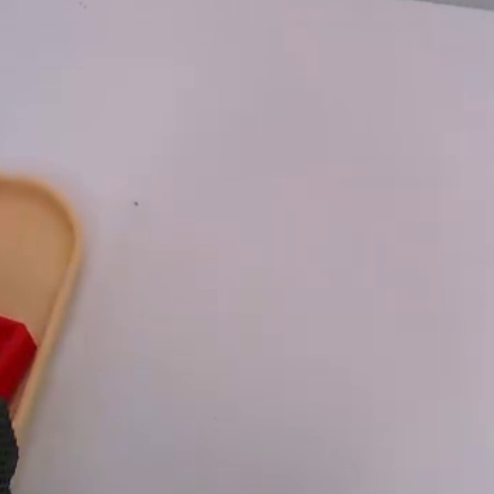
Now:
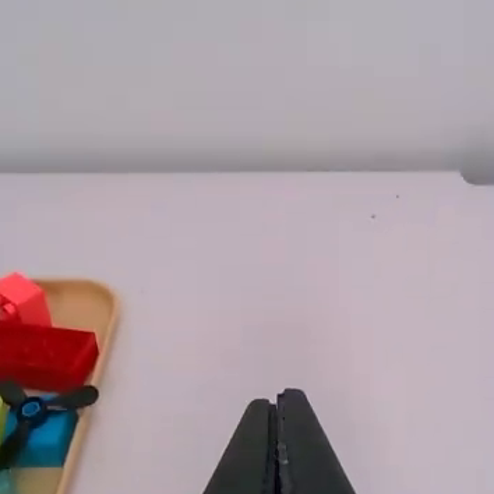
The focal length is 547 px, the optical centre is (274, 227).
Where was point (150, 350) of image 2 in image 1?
[134, 342]
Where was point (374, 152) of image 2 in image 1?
out of view
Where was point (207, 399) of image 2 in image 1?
[230, 470]
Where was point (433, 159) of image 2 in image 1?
out of view
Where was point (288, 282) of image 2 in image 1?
[383, 220]
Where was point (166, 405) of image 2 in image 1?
[155, 476]
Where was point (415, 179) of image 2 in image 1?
out of view
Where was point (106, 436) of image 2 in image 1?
out of view
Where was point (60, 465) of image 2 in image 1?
out of view
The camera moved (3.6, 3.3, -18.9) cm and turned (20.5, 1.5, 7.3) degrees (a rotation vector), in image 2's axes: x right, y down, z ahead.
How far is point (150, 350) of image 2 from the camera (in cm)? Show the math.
Match in image 1: (134, 342)
Lens distortion: small
Corrected for the turn = (134, 342) rotated by (-20.5, -1.5, -7.3) degrees = (126, 598)
Parallax in y = 598 - 350 = 248 px
Pixels from centre = 598 - 227 = 371 px
Depth = (focal length * move down - pixels from centre * move ahead) / parallax = (547 * 3.3 - 371 * (-18.9)) / 248 = (1805.1 - (-7011.9)) / 248 = 8817 / 248 = 35.6 cm
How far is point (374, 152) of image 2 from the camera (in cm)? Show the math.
Match in image 1: out of view, so can't triangulate
Depth by eye: about 59.3 cm
